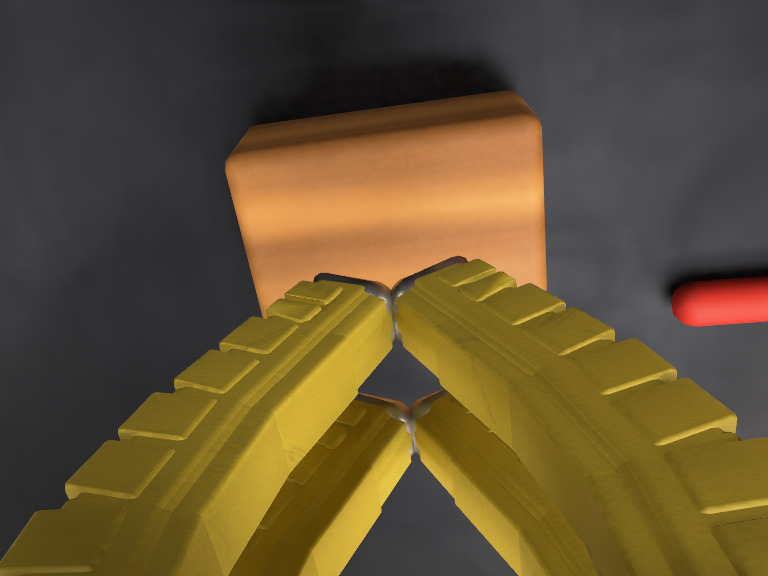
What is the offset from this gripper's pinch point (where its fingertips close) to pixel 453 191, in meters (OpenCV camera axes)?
(0.015, -0.044, 0.044)

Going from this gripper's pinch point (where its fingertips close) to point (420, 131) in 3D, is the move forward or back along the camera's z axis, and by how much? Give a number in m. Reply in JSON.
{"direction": "forward", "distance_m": 0.039}

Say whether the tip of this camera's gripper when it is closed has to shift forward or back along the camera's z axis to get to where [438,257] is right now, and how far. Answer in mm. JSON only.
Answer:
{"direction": "forward", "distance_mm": 54}

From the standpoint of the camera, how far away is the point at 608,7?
204 millimetres

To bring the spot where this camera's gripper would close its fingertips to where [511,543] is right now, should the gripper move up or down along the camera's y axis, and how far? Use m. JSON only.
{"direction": "down", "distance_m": 0.028}

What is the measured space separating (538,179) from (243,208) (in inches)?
3.31

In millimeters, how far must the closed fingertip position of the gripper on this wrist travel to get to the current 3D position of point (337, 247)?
62

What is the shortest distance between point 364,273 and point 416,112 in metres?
0.05

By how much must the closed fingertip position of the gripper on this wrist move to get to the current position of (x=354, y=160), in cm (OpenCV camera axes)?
(-1.2, -5.2, 4.0)

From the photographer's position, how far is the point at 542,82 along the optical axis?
0.21m

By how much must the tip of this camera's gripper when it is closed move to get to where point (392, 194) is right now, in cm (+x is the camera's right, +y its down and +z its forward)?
(-0.2, -4.3, 4.5)

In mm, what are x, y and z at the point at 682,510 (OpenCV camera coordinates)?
(33, 24, 74)

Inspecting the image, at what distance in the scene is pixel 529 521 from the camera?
0.11 metres

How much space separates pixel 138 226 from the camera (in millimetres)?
239

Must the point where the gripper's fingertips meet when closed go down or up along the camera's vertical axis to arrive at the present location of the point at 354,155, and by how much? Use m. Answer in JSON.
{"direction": "up", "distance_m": 0.053}

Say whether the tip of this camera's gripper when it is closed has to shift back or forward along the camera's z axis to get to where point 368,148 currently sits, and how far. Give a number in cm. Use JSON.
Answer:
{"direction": "forward", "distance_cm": 3.9}

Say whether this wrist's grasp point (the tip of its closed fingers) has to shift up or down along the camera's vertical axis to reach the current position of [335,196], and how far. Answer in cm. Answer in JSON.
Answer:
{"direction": "up", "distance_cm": 4.2}

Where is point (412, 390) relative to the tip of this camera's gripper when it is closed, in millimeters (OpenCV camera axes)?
(7, 25, 125)

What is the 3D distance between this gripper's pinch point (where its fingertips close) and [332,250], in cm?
6.3

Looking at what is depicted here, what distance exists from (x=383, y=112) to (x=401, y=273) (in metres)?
0.05
